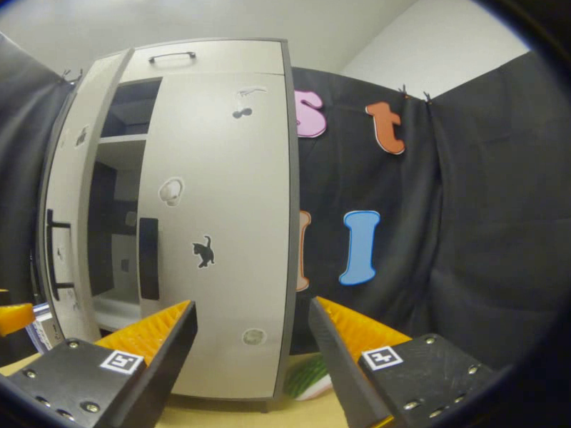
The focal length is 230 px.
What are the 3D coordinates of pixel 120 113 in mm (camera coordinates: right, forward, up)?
(-472, 481, 340)

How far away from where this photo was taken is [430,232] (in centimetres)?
80.8

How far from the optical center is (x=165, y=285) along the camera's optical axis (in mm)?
332

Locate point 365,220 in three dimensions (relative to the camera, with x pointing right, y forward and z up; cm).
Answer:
(29.7, 80.6, -2.6)

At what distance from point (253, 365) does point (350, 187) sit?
0.691 m

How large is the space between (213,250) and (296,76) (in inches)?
33.71

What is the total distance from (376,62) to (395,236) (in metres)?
1.450

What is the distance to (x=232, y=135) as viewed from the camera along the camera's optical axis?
374mm

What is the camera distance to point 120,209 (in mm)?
584

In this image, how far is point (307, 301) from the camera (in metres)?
0.787

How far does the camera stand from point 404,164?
0.828 m

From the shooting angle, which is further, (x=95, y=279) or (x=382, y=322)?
(x=382, y=322)

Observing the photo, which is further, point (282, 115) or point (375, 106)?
point (375, 106)

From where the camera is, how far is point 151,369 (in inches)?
2.39

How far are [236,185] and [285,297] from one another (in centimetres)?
23.3

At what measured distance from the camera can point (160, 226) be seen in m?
0.339

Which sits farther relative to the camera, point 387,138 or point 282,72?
point 387,138

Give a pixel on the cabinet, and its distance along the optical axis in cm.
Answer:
(214,60), 37.8 cm
